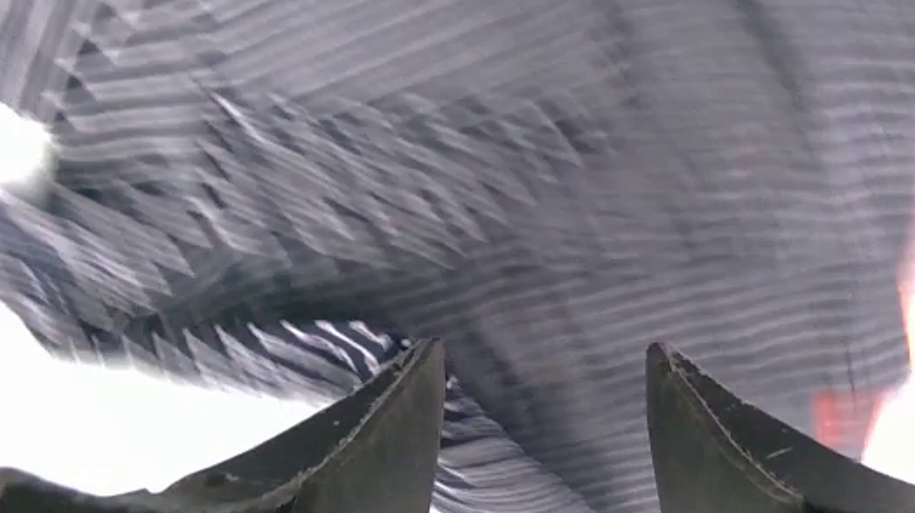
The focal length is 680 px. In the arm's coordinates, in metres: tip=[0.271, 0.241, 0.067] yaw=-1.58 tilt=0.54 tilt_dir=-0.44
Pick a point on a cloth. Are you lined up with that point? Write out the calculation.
Cloth: at (554, 115)
Spot straight below the gripper: (503, 269)
Error right in the image ≈ 0.016 m
Error up in the image ≈ 0.043 m
Image right, in the arm's axes = (cos(yaw), sin(yaw)) = (cos(-1.58), sin(-1.58)) = (-0.009, -1.000)
Image up, in the arm's axes = (-sin(yaw), cos(yaw)) = (1.000, -0.009)
Move = error right × image right + error up × image up = 0.016 × (-0.009, -1.000) + 0.043 × (1.000, -0.009) = (0.043, -0.016) m
Goal = tip + move = (0.271, 0.241) + (0.043, -0.016) = (0.314, 0.225) m
Length of the move = √(0.043² + (-0.016)²) = 0.046 m
Lined up (within 0.02 m)? 0.046 ≥ 0.02, so no
